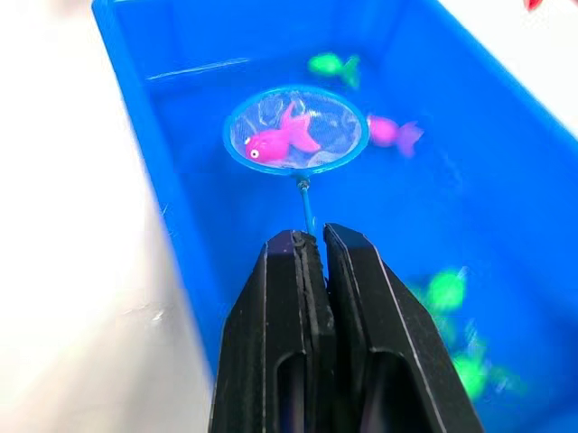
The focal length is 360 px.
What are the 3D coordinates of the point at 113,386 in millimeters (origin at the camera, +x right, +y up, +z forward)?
(-87, -85, 172)

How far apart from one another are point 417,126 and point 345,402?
0.21 metres

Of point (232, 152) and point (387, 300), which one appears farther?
point (232, 152)

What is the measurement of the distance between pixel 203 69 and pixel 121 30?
0.205 feet

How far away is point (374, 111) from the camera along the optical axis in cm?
24.7

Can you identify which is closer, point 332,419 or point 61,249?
point 332,419

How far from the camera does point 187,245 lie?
14.0cm

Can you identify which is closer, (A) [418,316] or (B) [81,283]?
(A) [418,316]

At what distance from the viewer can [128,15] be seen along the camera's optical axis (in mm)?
196

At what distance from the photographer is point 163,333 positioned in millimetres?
184

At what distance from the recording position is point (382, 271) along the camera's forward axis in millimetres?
70

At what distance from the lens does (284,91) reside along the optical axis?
198 mm

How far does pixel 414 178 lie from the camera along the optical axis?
0.22 m

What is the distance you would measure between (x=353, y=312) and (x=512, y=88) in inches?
7.20

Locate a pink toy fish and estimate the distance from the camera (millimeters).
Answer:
[281,141], 188 millimeters

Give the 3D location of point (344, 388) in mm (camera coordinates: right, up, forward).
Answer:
(10, -31, 63)

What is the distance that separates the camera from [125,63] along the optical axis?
0.571 ft

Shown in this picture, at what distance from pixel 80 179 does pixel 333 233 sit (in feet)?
0.68
